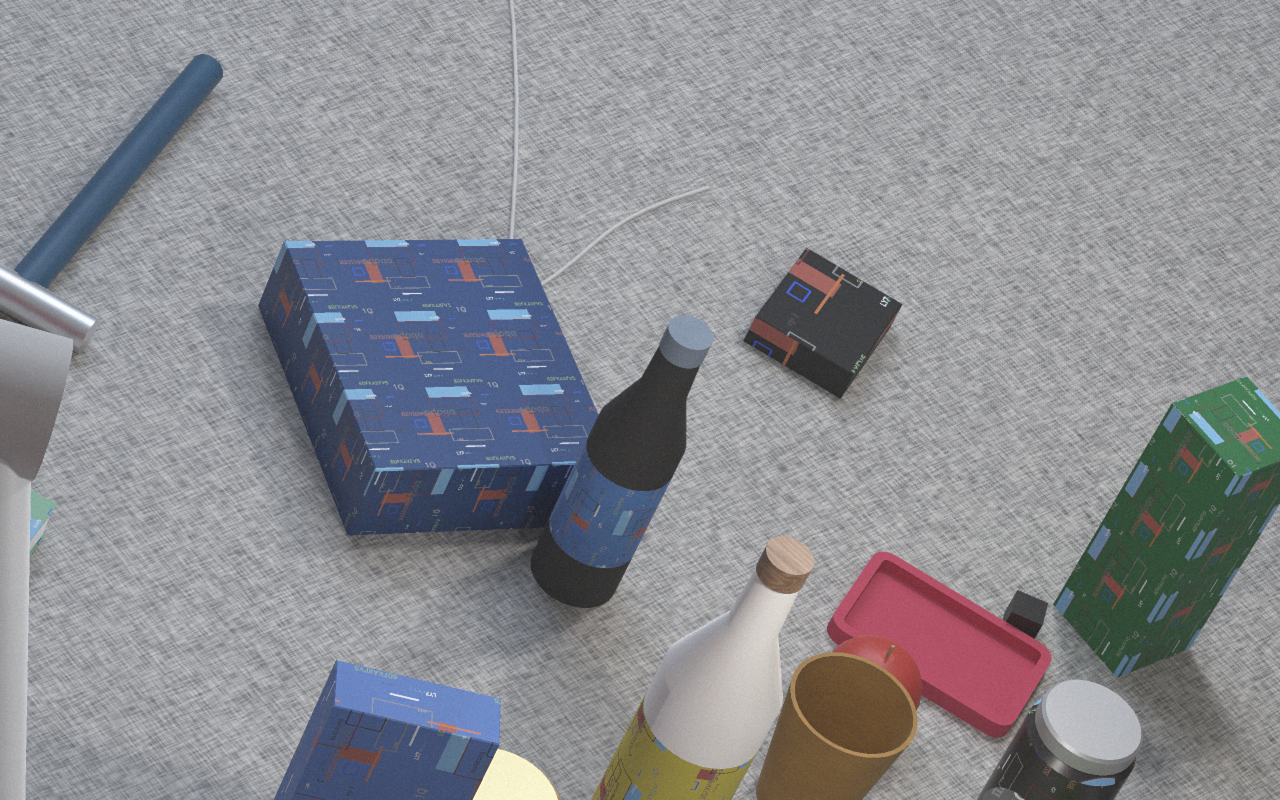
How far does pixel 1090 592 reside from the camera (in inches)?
131.48

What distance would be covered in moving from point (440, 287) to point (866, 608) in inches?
14.06

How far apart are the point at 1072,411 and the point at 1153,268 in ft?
0.63

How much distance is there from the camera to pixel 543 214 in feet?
11.40

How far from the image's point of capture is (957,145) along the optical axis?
3.69m

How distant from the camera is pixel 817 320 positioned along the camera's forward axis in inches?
135.98

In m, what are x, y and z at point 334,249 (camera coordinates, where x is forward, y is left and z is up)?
(3.280, 0.203, 0.100)

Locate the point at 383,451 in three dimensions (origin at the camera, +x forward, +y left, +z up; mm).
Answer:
(3164, 165, -33)

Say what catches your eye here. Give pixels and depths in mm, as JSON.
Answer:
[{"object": "jar", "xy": [1071, 746], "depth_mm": 3080}, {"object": "tray", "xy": [945, 642], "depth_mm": 3306}]

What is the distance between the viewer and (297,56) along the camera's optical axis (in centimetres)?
350.4

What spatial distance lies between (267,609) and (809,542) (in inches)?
16.16

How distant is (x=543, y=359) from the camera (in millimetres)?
3274

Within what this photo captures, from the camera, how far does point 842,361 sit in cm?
343.3

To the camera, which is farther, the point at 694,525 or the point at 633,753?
the point at 694,525

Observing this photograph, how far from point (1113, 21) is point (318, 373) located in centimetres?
90.6

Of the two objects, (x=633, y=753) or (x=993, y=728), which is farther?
(x=993, y=728)

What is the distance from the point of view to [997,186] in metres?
3.67

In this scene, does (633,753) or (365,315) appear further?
(365,315)
